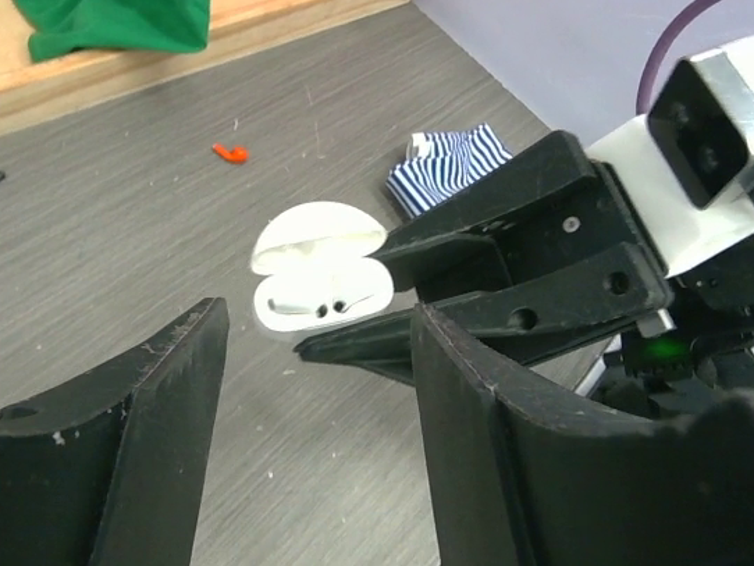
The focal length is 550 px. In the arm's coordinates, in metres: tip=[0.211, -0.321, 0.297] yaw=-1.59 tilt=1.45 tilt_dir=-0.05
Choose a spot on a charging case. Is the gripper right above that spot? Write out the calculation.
Charging case: at (322, 285)
Going straight down, the gripper lands at: (212, 480)
Gap right in the picture ≈ 0.008 m
Gap up in the picture ≈ 0.021 m
Picture right, in the arm's axes = (cos(yaw), sin(yaw)) = (cos(-1.59), sin(-1.59)) = (-0.019, -1.000)
Picture up, in the arm's axes = (-sin(yaw), cos(yaw)) = (1.000, -0.019)
Move = gap right · picture right + gap up · picture up = 0.008 · (-0.019, -1.000) + 0.021 · (1.000, -0.019) = (0.021, -0.008) m
Goal = tip + move = (0.211, -0.321) + (0.021, -0.008) = (0.232, -0.329) m
Distance to move = √(0.021² + (-0.008)²) = 0.022 m
Lined up (within 0.02 m)? 0.022 ≥ 0.02, so no
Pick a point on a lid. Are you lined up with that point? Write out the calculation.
Lid: at (319, 230)
Going straight down, the gripper lands at: (212, 480)
Gap right in the picture ≈ 0.003 m
Gap up in the picture ≈ 0.035 m
Picture right, in the arm's axes = (cos(yaw), sin(yaw)) = (cos(-1.59), sin(-1.59)) = (-0.019, -1.000)
Picture up, in the arm's axes = (-sin(yaw), cos(yaw)) = (1.000, -0.019)
Move = gap right · picture right + gap up · picture up = 0.003 · (-0.019, -1.000) + 0.035 · (1.000, -0.019) = (0.035, -0.004) m
Goal = tip + move = (0.211, -0.321) + (0.035, -0.004) = (0.246, -0.325) m
Distance to move = √(0.035² + (-0.004)²) = 0.035 m
Lined up (within 0.02 m)? 0.035 ≥ 0.02, so no
